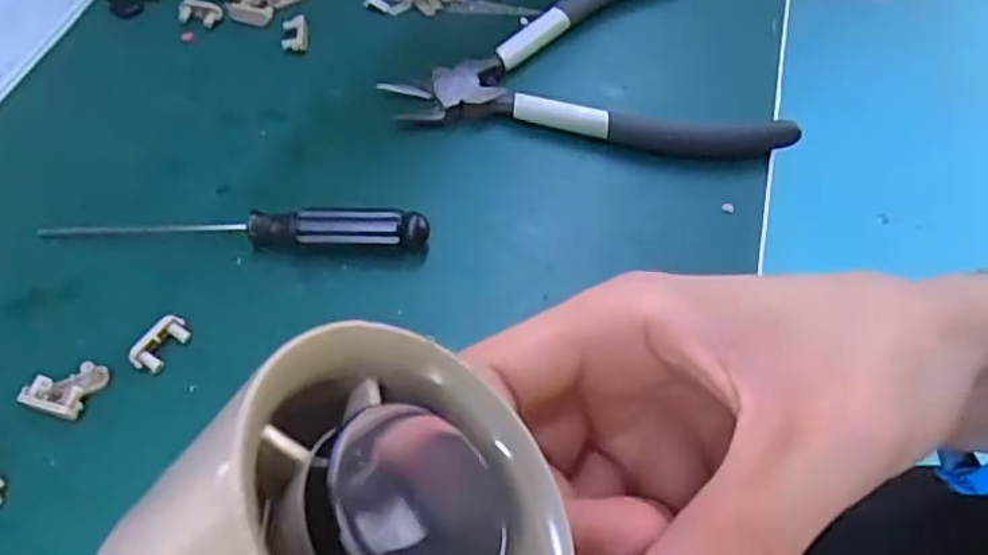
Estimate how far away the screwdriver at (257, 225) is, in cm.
25.8
